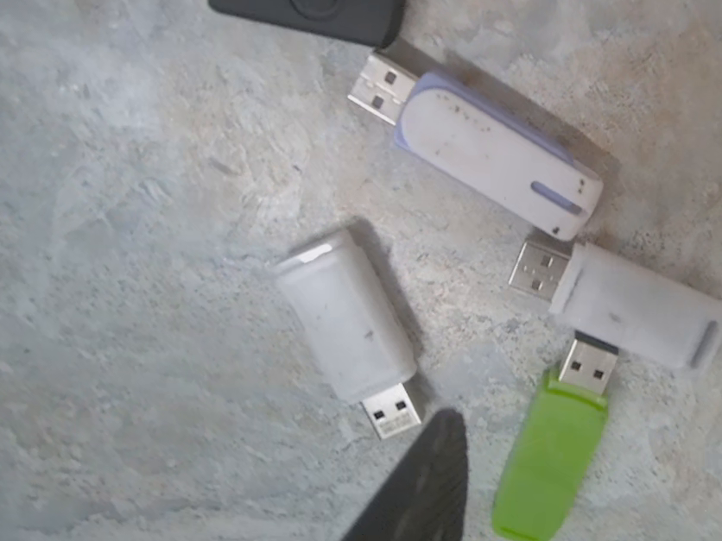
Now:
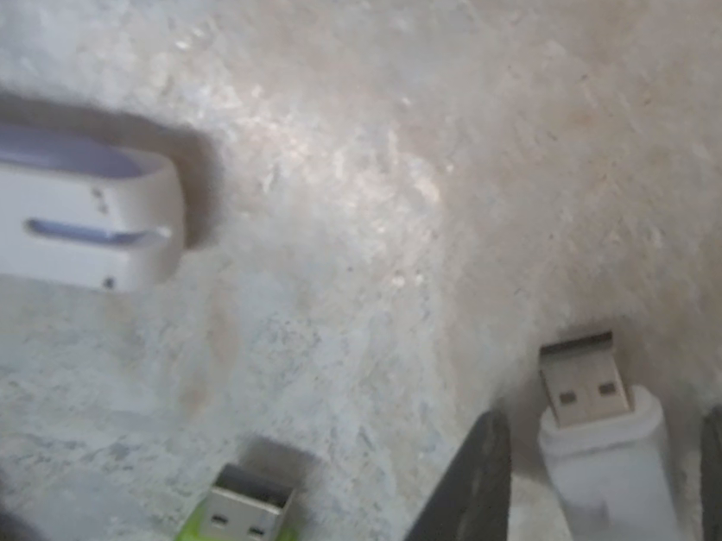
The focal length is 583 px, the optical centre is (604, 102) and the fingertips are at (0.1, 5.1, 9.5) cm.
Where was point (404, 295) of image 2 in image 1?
out of view
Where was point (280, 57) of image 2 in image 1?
[683, 69]
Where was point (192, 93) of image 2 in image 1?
[629, 87]
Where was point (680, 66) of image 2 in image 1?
out of view
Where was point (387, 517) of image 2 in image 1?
[676, 385]
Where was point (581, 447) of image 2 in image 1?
out of view
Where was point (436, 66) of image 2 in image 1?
out of view
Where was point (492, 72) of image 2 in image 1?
out of view
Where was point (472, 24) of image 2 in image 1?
out of view
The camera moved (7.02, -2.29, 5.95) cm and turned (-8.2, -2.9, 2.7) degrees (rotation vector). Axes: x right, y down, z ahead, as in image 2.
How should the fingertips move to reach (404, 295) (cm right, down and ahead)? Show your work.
Same point in image 1: out of view, so can't triangulate
Depth by eye ≈ 9.2 cm
Right of the camera ≈ -3.1 cm
Down from the camera ≈ 2.8 cm
From the fingertips = (right, down, depth) - fingertips = (-3.1, 2.8, 9.2) - (0.1, 5.1, 9.5) = (-3.2, -2.3, -0.3) cm
If I closed now, would that point be between the fingertips? no
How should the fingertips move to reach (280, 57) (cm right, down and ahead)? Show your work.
Same point in image 1: (683, 69)
Lens distortion: small
Corrected for the turn = (683, 69) rotated by (8.2, 2.9, -2.7) degrees = (711, -21)
Parallax in x = 711 - 280 = 431 px
Pixels from centre = 711 - 604 = 107 px
Depth = (focal length * move right - pixels from centre * move ahead) / parallax = (583 * 7.02 - 107 * 5.95) / 431 = (4092.66 - 636.65) / 431 = 3456.01 / 431 = 8.0 cm
Right of the camera = (x - centre x) * depth / focal length = (280 - 604) * 8.0 / 583 = -4.4 cm
Down from the camera = (y - centre y) * depth / focal length = (57 - 102) * 8.0 / 583 = -0.6 cm
From the fingertips = (right, down, depth) - fingertips = (-4.4, -0.6, 8.0) - (0.1, 5.1, 9.5) = (-4.5, -5.7, -1.5) cm
If I closed now, would that point be between the fingertips? no
